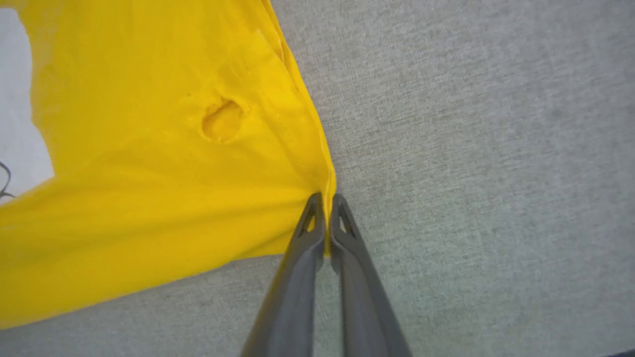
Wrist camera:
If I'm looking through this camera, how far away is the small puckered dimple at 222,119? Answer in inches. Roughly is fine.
4 inches
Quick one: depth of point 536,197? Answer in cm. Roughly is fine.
9 centimeters
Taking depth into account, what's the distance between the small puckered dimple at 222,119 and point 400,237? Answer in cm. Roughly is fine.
9 centimeters
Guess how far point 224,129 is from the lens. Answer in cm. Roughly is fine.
10 centimeters
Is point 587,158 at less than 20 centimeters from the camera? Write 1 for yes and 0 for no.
1
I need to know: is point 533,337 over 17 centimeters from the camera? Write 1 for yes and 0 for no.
0
